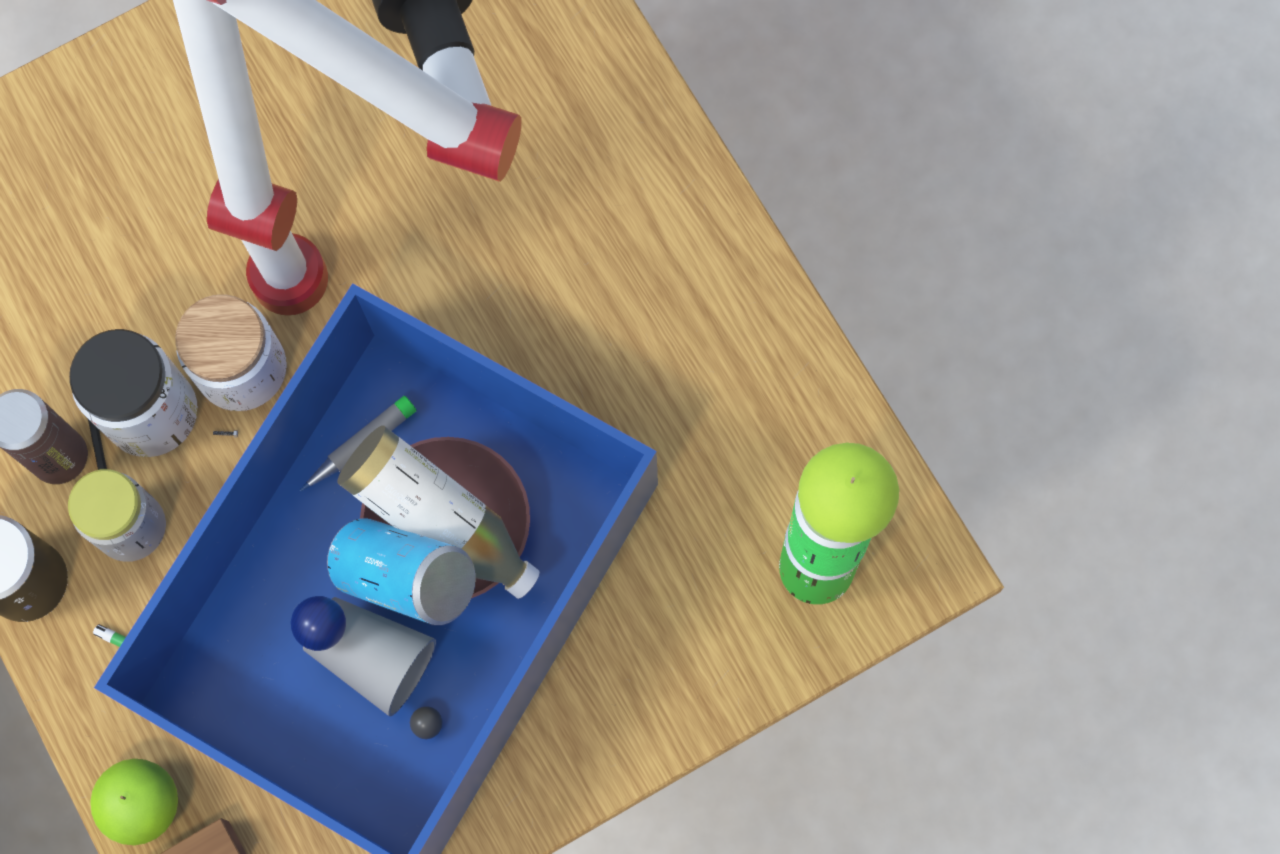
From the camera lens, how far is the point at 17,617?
184.3cm

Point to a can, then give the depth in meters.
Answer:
[401,571], 1.715 meters

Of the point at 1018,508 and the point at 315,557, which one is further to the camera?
the point at 1018,508

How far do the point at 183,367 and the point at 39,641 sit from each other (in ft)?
0.90

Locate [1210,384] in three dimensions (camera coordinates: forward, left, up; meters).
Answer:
(2.577, -0.692, 0.052)

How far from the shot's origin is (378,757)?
1831mm

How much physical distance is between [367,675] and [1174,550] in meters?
1.14

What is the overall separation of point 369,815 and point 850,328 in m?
1.03

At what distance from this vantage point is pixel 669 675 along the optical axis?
184.7 cm

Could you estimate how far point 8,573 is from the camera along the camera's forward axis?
1.77 meters

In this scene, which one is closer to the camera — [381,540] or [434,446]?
[381,540]

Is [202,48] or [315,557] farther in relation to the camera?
[315,557]

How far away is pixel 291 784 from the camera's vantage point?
1826 millimetres

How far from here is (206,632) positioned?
1862mm

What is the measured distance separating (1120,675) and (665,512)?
0.84 m

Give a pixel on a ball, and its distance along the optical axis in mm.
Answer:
(426, 722), 1810 mm

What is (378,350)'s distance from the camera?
75.81 inches

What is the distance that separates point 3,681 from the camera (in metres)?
2.51

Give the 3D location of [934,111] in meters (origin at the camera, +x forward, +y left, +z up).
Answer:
(2.676, -0.371, 0.397)
